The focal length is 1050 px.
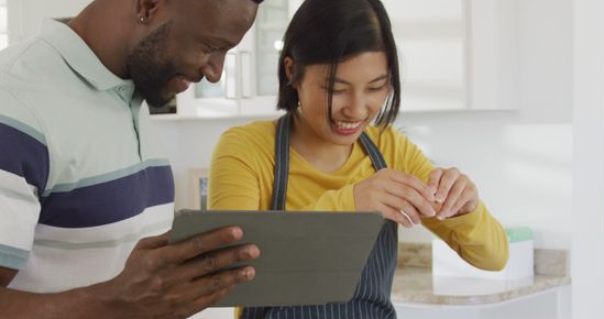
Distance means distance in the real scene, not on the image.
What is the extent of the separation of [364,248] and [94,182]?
0.35 m

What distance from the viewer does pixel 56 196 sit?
1.27 m

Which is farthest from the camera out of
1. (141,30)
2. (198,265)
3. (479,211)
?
(479,211)

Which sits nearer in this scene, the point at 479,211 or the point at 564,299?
the point at 479,211

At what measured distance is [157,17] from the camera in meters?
1.38

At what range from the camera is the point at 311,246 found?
126 centimetres

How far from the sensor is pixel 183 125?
4373 mm

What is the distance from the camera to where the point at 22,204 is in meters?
1.19

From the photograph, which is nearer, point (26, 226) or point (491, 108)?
point (26, 226)

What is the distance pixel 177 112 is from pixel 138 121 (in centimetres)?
269

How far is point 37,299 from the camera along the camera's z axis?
3.79 feet

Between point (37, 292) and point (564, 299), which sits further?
point (564, 299)

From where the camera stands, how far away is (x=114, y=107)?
1.40m

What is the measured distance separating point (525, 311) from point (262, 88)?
1192 mm

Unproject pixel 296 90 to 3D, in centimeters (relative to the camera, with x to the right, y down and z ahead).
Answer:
(-1, -12, 186)

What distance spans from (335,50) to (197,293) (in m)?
0.72

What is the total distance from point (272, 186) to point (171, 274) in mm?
713

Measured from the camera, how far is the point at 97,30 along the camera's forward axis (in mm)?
1414

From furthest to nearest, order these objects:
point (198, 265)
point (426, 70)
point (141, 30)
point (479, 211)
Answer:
point (426, 70)
point (479, 211)
point (141, 30)
point (198, 265)

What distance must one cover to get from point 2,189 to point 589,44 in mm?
2564

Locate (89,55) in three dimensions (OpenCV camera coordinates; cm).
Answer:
(-28, -14, 138)

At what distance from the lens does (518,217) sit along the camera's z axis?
3.40 meters

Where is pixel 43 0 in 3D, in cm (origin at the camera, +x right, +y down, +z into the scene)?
(-99, -61, 398)
